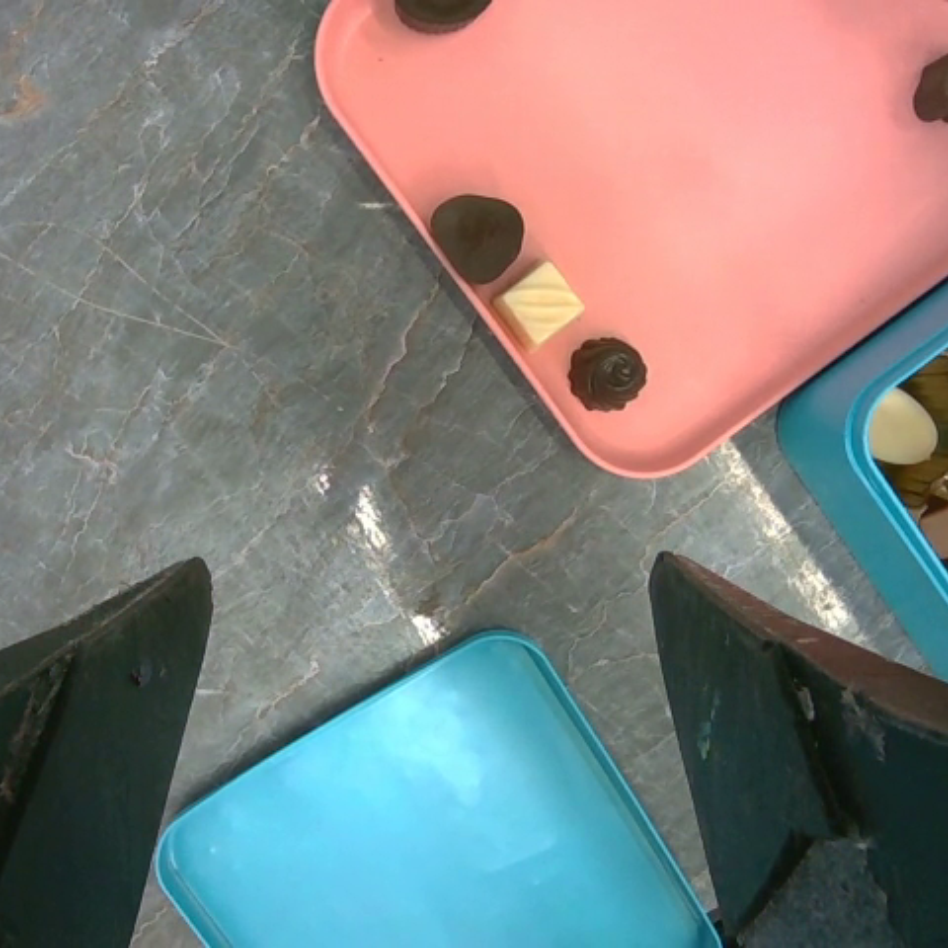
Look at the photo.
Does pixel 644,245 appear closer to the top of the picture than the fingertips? yes
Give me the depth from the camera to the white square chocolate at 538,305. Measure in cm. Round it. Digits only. 29
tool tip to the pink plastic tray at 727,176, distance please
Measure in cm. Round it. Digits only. 23
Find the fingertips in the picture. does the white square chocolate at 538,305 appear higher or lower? higher
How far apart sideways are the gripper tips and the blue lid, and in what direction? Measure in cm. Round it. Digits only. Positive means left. -1
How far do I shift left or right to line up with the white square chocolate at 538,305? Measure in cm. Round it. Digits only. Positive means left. -4
